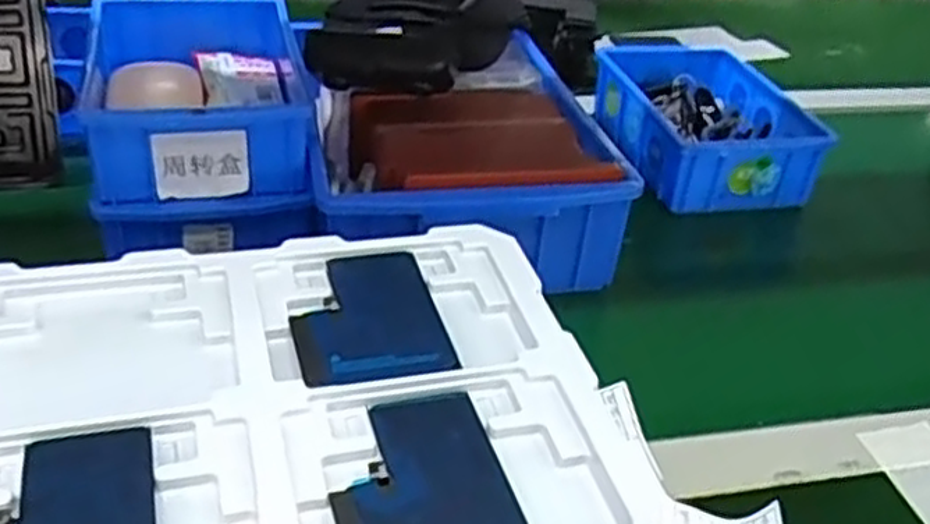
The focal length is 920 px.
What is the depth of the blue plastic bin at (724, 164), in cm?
78.1
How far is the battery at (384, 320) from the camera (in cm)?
42.5
